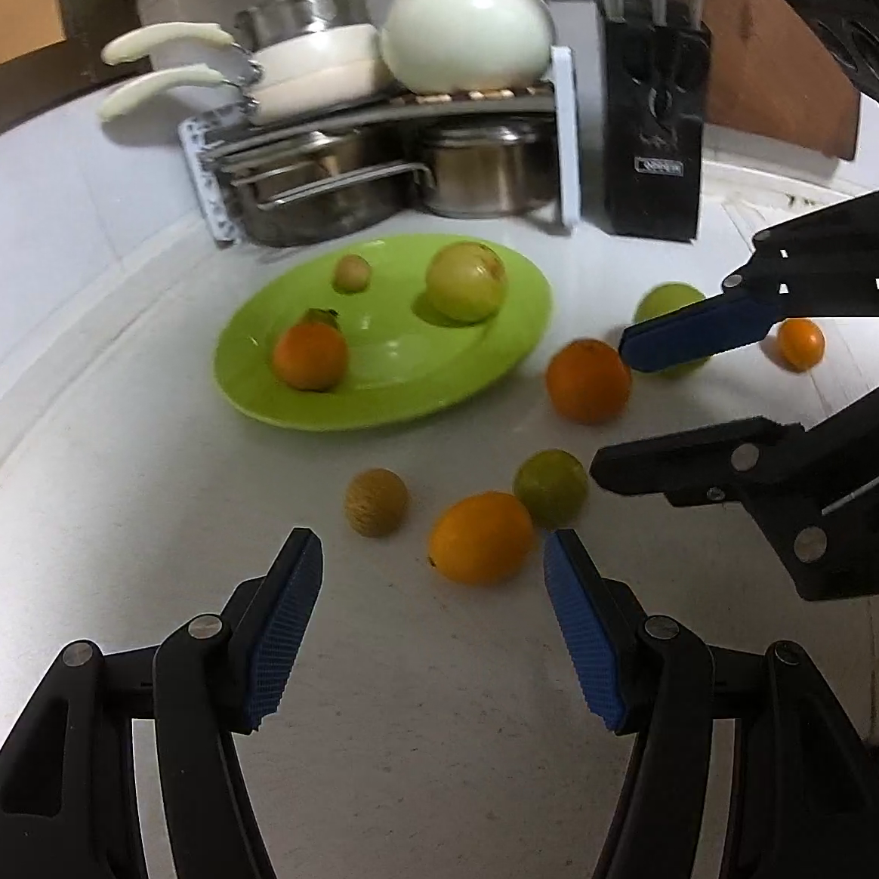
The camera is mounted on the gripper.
If this photo were rotated a quarter turn counterclockwise, would the black knife block at (653, 133) end up below or above the small orange at (800, 342)?
Below.
Pushed sideways the long way to the frame's border, which border does the small orange at (800, 342) hit, left or right?
Left.
Would the lens need a shorter focus distance for the black knife block at (653, 133) than for the orange fruit at (481, 537)?
No.
